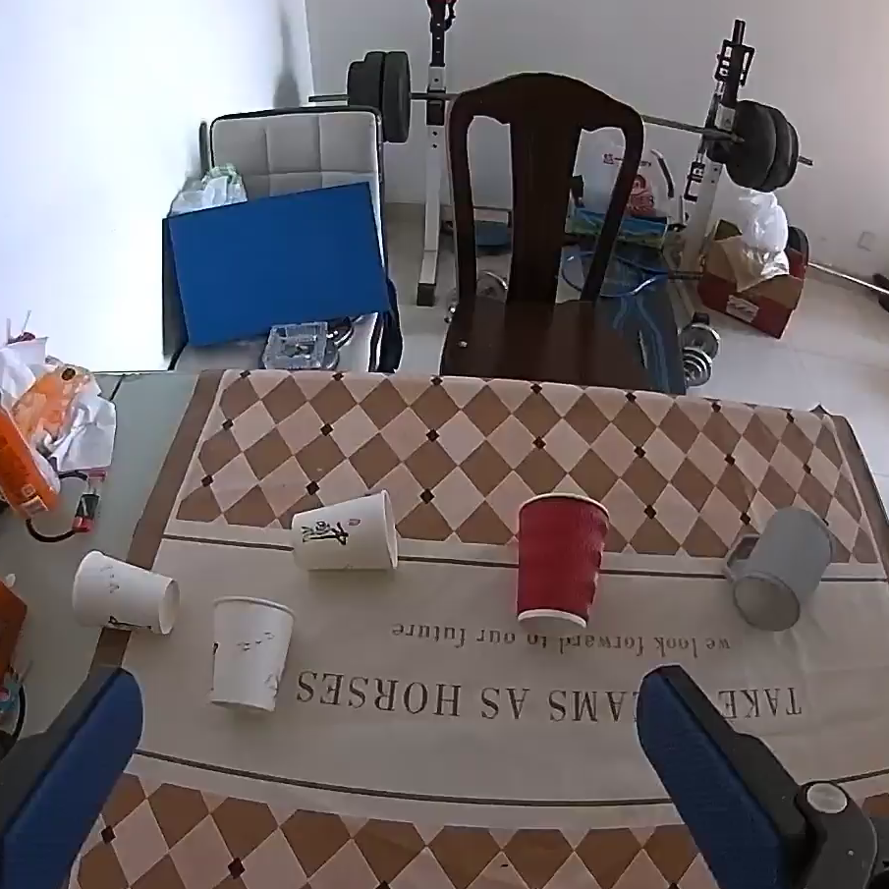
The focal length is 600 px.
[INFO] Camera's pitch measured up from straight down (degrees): 41
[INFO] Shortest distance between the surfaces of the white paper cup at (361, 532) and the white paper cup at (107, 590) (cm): 11.6
